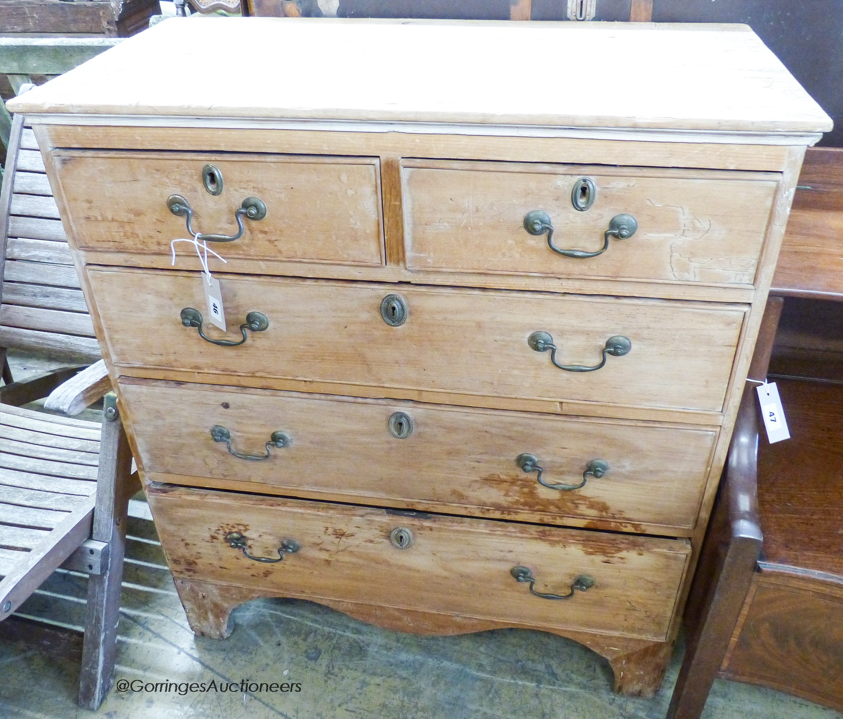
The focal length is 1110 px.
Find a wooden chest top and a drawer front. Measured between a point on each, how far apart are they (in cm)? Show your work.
Wooden chest top: pixel (445, 77), depth ≈ 127.3 cm
Drawer front: pixel (427, 340), depth ≈ 132.6 cm
Offset in the image plane ≈ 30.2 cm
Depth offset = 132.6 - 127.3 = 5.3 cm
Distance = √(offset in the image plane² + depth offset²) = √(30.2² + 5.3²) = 30.7 cm
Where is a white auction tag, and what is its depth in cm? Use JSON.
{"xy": [772, 412], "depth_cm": 139.4}
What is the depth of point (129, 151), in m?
1.25
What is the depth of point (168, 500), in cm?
153.7
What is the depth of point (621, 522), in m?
1.43
